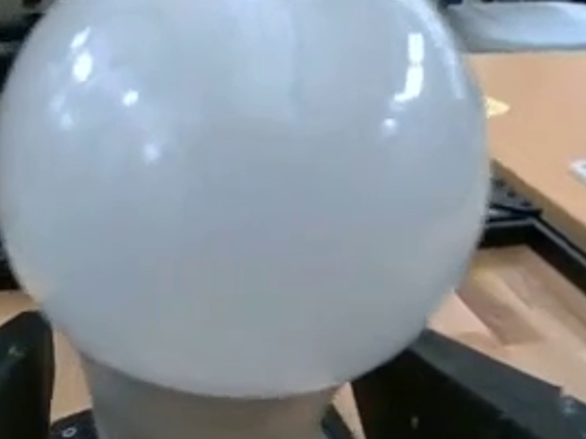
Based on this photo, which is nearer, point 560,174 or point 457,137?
point 457,137

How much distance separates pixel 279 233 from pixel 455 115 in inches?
0.83

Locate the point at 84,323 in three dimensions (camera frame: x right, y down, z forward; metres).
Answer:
(-0.020, 0.010, 0.066)

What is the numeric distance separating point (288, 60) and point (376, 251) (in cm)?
1.9

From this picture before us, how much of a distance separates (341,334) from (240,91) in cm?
2.5

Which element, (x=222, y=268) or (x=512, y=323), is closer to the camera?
(x=222, y=268)

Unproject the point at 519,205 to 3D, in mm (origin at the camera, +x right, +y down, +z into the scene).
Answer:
(178, -11, 633)

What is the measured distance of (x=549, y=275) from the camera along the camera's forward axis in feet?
1.926

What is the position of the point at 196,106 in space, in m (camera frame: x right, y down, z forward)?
(-0.009, -0.010, 0.062)

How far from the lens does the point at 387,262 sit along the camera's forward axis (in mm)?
68

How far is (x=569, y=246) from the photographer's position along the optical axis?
0.602m

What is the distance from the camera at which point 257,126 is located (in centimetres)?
6.3

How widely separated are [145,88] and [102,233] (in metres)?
0.014

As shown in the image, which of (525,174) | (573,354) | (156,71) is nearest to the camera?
(156,71)

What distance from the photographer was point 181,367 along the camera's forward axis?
66mm

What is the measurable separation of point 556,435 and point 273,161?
0.125 feet

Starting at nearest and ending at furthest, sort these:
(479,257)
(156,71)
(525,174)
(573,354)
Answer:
(156,71)
(573,354)
(479,257)
(525,174)

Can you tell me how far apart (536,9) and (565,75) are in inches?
36.86

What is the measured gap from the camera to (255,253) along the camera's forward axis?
64 millimetres

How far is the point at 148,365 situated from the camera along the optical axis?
0.066 meters

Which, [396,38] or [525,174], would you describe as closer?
[396,38]

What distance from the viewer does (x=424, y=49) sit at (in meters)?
0.071

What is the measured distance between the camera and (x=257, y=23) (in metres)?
0.065
